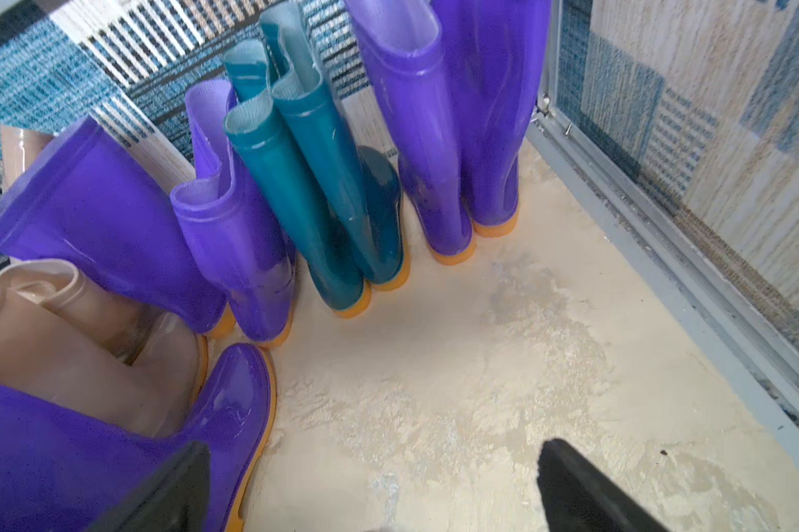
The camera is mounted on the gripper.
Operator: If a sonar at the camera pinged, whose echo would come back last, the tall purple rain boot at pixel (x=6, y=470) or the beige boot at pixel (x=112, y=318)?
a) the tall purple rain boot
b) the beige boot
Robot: b
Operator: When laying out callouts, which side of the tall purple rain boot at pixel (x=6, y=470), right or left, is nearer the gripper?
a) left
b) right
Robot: b
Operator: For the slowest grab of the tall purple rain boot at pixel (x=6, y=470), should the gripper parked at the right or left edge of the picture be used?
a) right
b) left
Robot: a
